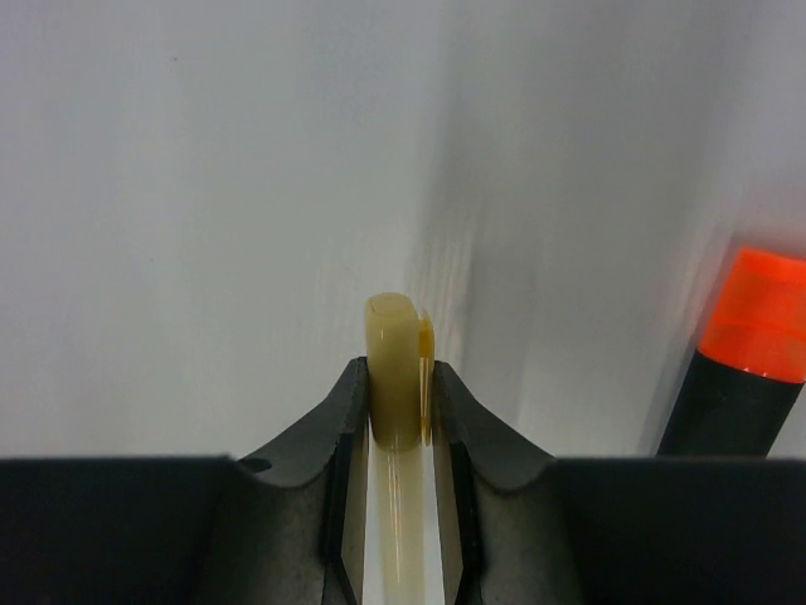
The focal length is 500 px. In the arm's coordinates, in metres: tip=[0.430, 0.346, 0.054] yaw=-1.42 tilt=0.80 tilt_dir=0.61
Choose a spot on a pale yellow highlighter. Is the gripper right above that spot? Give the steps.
Pale yellow highlighter: pixel (398, 337)
Spot straight below the gripper: (447, 343)
Error right in the image ≈ 0.006 m (measured in the arm's xy plane; from this camera angle, the point appears left of the landing spot)
Error up in the image ≈ 0.014 m
Image right, in the arm's axes = (cos(yaw), sin(yaw)) = (cos(-1.42), sin(-1.42)) = (0.150, -0.989)
Image up, in the arm's axes = (-sin(yaw), cos(yaw)) = (0.989, 0.150)
Move = error right × image right + error up × image up = 0.006 × (0.150, -0.989) + 0.014 × (0.989, 0.150) = (0.015, -0.004) m
Target = tip + move = (0.430, 0.346) + (0.015, -0.004) = (0.445, 0.342) m
Distance to move = √(0.015² + (-0.004)²) = 0.016 m
Lined up (within 0.02 m)? 0.016 < 0.02, so yes
